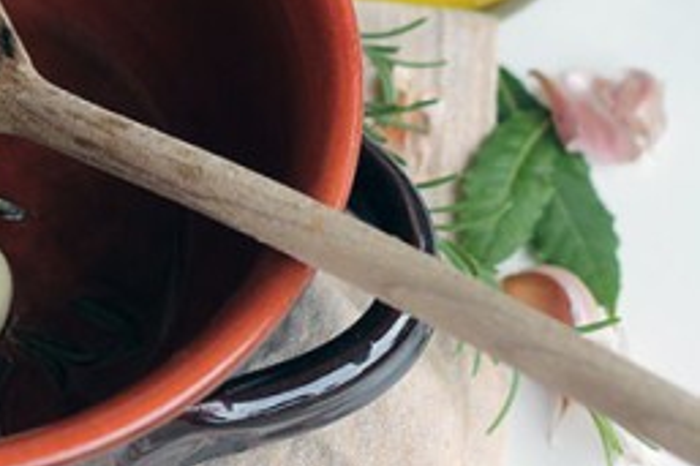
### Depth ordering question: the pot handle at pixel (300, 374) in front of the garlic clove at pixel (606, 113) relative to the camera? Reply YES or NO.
YES

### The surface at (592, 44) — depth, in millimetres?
713 millimetres

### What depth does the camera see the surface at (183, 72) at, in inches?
24.8 inches

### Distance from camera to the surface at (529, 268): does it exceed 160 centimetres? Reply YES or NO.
NO

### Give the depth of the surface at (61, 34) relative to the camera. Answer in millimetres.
650 millimetres

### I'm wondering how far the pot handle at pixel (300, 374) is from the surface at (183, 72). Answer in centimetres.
10.7 centimetres

